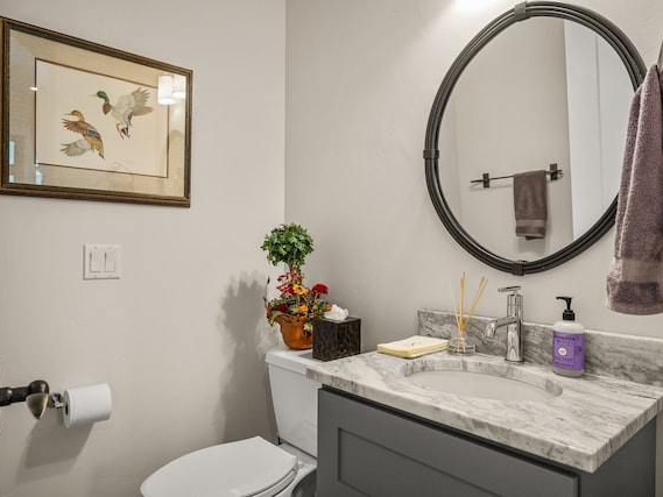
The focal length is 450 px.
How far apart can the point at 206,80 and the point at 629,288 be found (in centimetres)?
156

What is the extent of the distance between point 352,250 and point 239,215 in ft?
1.61

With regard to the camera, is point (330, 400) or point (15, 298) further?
point (15, 298)

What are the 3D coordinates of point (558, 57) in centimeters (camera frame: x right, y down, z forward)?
(60, -51, 120)

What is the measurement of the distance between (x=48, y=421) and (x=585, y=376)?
60.1 inches

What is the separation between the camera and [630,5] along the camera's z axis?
1078 mm

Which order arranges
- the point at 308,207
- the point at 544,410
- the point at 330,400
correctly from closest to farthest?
the point at 544,410
the point at 330,400
the point at 308,207

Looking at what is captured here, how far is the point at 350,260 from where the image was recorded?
1.73 m

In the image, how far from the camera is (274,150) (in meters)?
1.96

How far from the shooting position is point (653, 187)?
2.53 ft

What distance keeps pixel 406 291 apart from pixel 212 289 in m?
0.75

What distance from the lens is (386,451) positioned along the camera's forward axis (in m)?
0.97

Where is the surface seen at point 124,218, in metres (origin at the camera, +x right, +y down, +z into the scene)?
(-0.72, -0.10, 1.52)

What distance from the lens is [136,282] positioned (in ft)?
5.07

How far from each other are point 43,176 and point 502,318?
142 centimetres

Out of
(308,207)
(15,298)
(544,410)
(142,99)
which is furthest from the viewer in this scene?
(308,207)

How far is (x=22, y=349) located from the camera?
4.33 feet

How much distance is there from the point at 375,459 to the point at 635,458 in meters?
0.53

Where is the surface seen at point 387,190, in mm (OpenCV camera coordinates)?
(198, -207, 1593)

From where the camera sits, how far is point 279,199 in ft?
6.48

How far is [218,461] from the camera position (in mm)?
1361

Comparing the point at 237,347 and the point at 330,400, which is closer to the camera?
the point at 330,400
